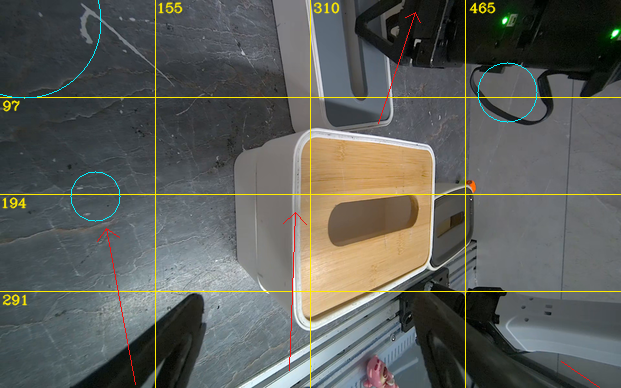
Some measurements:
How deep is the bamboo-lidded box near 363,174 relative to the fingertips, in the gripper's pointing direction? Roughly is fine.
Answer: 0.09 m.
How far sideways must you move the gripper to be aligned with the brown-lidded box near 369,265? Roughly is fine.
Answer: 0.05 m to the right.
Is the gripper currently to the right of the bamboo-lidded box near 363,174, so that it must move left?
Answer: No.
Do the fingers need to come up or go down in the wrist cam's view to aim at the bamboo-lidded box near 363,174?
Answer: Up.
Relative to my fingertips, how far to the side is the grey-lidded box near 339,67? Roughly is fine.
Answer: 0.03 m to the right.
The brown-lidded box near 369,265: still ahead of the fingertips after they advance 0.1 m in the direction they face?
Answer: No.
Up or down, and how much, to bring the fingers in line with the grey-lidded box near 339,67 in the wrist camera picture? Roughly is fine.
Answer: 0.09 m up.
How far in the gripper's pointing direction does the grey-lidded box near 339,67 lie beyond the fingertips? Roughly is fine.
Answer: 0.19 m.
